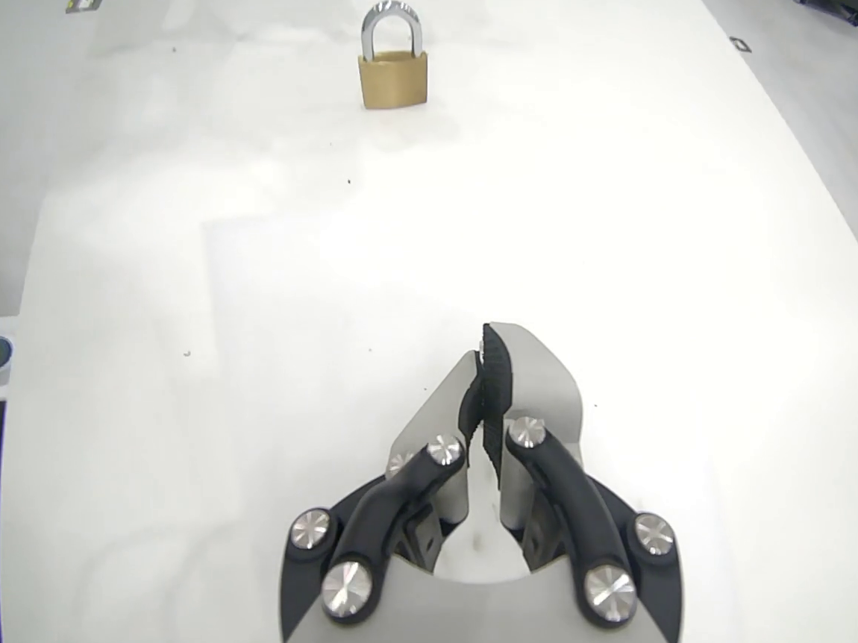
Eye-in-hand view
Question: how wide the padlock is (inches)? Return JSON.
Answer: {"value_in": 1.7}

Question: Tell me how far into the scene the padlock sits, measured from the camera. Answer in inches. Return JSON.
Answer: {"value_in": 9.1}

